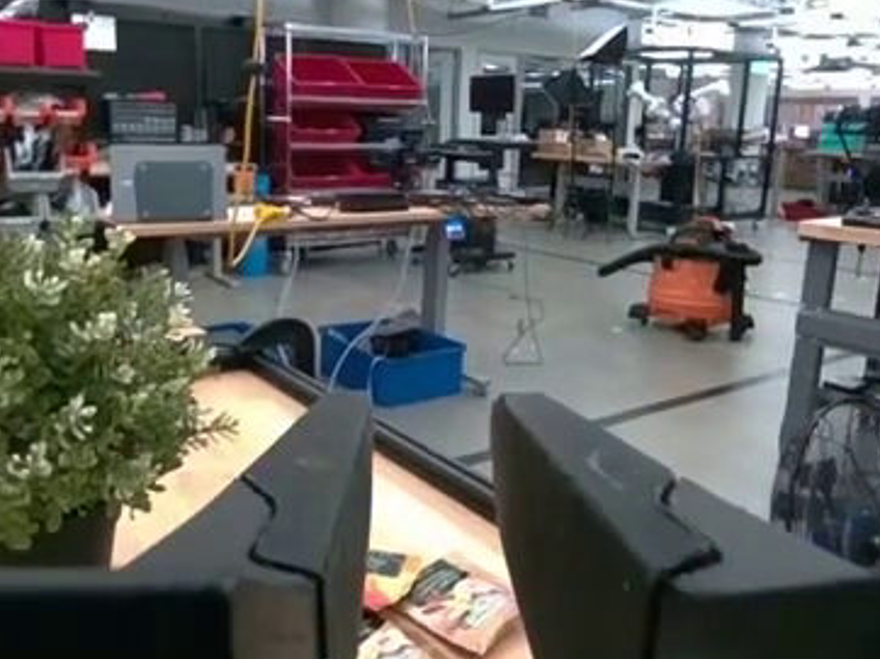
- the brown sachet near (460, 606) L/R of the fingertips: Right.
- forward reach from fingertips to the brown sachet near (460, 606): 0.25 m.
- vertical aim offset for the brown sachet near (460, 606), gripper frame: Down 0.27 m.
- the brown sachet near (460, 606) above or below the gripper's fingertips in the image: Below.
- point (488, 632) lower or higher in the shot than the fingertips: Lower.
